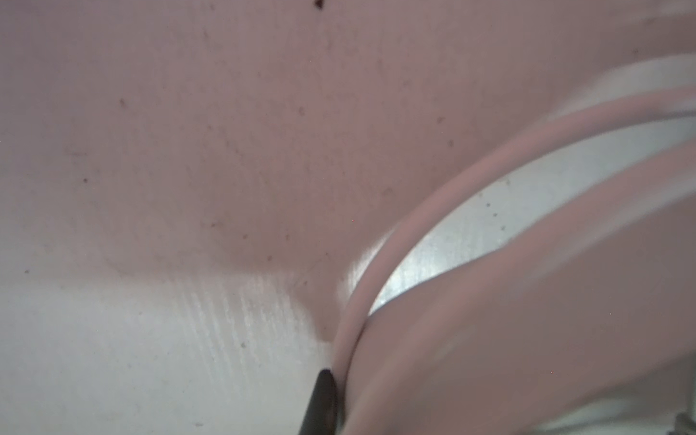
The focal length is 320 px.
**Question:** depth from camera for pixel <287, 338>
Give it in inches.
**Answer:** About 4.2 inches.

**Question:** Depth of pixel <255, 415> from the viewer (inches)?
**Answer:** Close to 4.7 inches.

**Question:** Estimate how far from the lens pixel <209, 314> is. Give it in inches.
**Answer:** Maybe 3.9 inches.

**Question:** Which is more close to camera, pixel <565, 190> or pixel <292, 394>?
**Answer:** Pixel <565, 190> is nearer the lens.

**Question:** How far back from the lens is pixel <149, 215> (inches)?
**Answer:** I'd estimate 3.2 inches.

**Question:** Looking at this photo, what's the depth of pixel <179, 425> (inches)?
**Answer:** About 4.6 inches from the camera.

